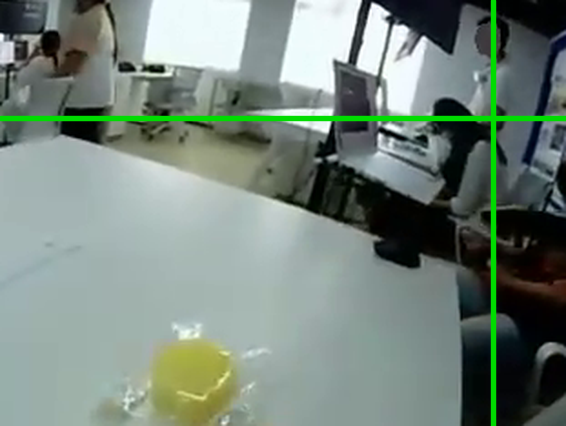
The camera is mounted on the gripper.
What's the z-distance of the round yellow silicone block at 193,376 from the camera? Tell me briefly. About 30.9 centimeters.
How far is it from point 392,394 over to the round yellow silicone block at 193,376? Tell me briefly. My estimate is 22.8 centimeters.
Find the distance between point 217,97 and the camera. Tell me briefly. Looks like 504.6 centimeters.
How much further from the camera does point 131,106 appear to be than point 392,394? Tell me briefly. The gap is 401.7 centimeters.
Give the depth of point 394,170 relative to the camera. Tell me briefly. It's about 102.1 centimeters away.
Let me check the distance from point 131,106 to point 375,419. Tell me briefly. ~476.1 centimeters
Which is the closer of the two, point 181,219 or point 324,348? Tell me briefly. It looks like point 324,348 is nearer.
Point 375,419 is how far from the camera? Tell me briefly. About 35.0 centimeters.
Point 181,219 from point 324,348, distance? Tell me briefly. Just about 37.2 centimeters.
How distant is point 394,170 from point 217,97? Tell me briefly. Just about 443.9 centimeters.
